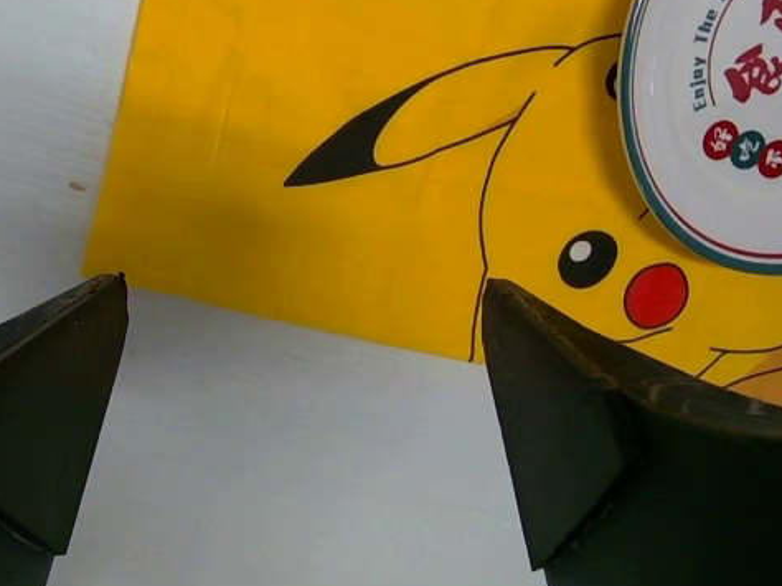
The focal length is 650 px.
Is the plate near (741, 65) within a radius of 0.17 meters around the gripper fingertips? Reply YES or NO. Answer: NO.
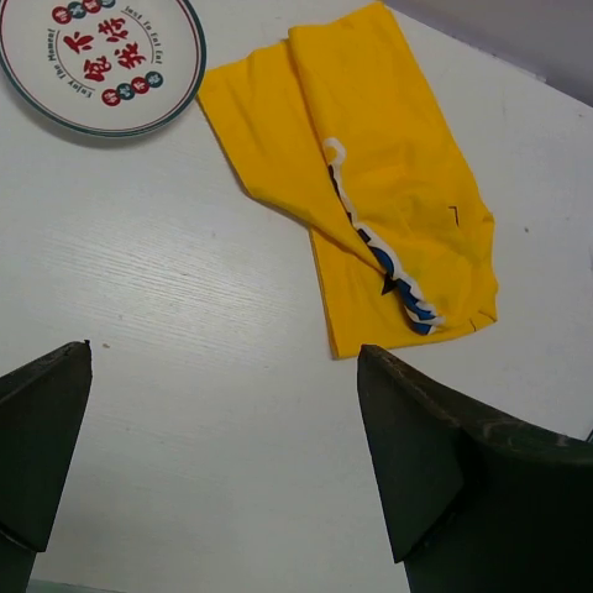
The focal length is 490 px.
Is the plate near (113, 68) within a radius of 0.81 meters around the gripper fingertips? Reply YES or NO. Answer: YES.
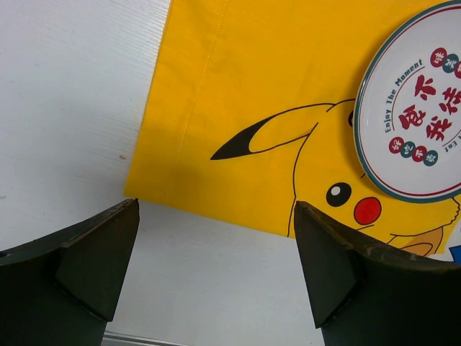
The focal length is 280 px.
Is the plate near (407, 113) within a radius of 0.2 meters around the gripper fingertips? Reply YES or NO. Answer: NO.
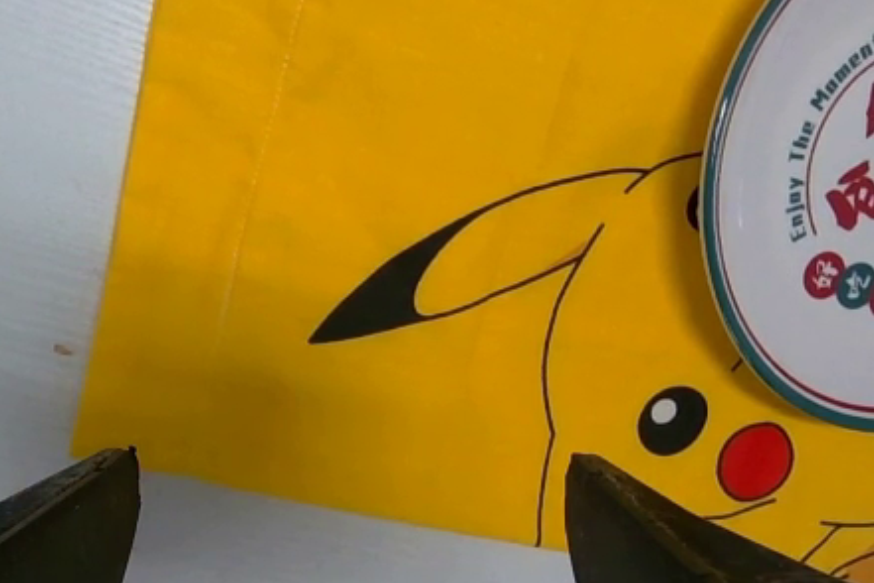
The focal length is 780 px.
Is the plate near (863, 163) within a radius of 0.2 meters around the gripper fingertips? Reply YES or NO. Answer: NO.
